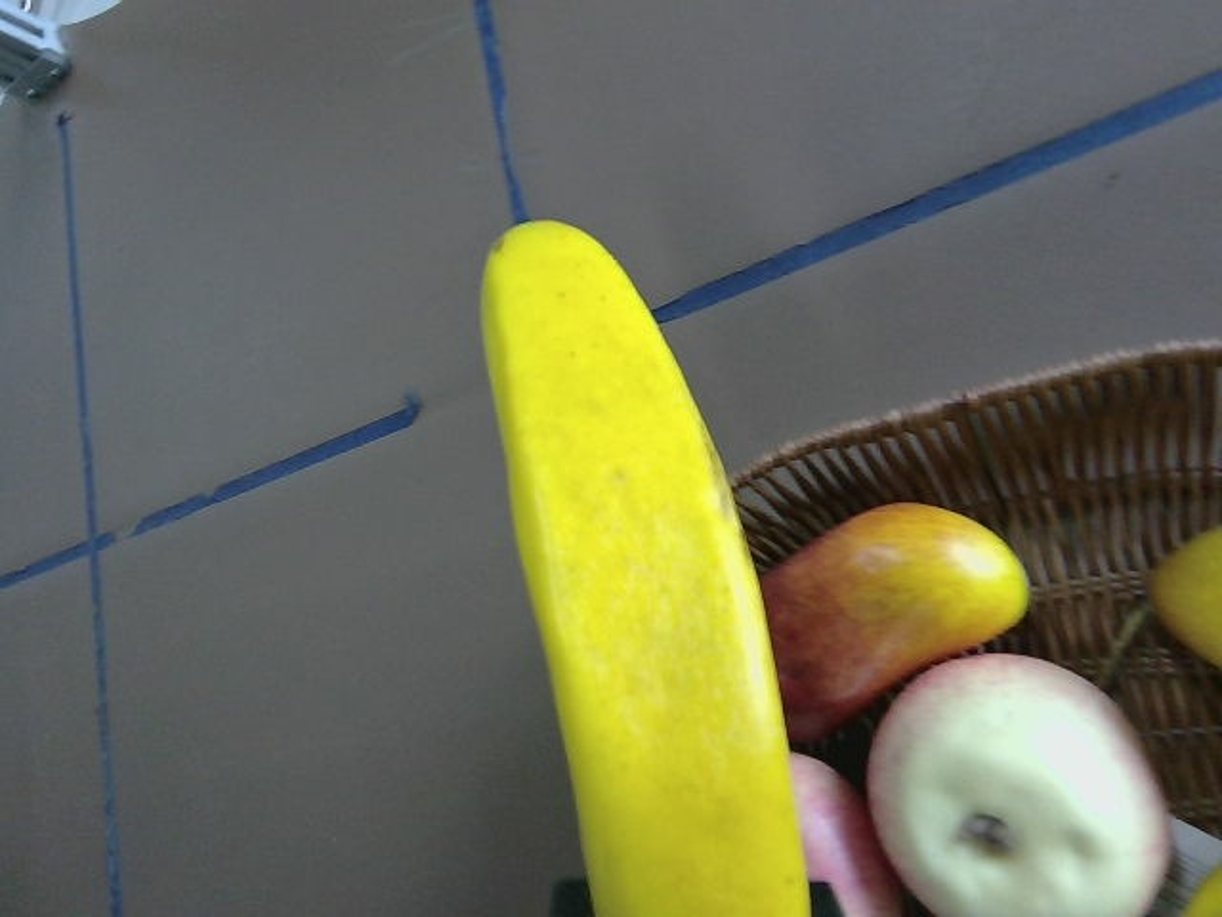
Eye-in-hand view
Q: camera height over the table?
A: It's 346 mm up.
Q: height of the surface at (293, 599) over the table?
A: It's 0 mm up.
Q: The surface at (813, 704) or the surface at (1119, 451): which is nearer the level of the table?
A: It's the surface at (1119, 451).
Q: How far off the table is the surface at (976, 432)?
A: It's 37 mm up.
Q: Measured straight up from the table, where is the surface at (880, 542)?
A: It's 56 mm up.
